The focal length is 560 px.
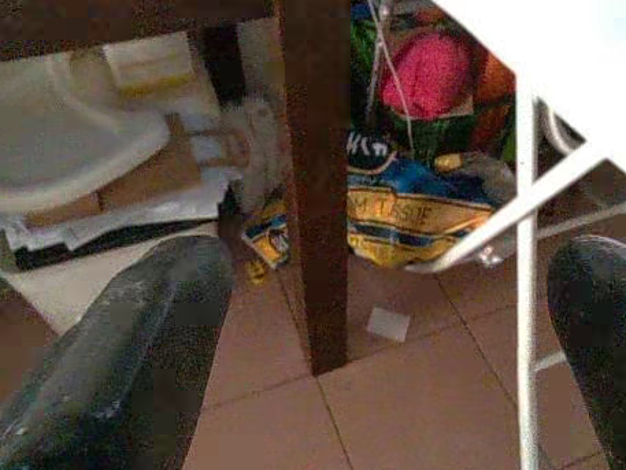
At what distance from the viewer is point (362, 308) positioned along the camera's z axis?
1007 mm

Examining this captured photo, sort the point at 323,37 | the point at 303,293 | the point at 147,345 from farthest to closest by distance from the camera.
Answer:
1. the point at 303,293
2. the point at 323,37
3. the point at 147,345

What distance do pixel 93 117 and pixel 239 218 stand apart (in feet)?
0.94

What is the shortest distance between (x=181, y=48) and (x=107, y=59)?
0.13 m

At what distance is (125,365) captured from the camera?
0.06 m

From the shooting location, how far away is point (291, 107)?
0.50 meters

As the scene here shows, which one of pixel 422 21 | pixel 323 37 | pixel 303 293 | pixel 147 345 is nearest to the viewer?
pixel 147 345

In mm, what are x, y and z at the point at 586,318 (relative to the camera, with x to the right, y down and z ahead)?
(43, 13, 85)

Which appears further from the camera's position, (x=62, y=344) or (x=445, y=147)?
(x=445, y=147)

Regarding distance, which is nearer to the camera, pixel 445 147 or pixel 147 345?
pixel 147 345

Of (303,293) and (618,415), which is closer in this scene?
(618,415)

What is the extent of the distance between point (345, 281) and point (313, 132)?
27.0 cm

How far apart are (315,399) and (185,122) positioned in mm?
504

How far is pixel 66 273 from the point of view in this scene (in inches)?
34.09

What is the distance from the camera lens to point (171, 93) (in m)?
0.98

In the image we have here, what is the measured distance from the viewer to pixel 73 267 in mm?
859

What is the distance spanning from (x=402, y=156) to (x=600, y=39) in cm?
68.5

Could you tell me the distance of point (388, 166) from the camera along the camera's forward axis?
904mm

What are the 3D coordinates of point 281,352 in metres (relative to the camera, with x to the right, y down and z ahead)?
(-0.054, 0.202, 0.961)

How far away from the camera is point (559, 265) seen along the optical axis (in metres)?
0.10

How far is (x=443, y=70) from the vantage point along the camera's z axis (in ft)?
3.04

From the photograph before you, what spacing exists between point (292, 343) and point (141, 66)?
54.5cm

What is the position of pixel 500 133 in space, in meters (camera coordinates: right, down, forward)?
(0.359, -0.195, 1.043)
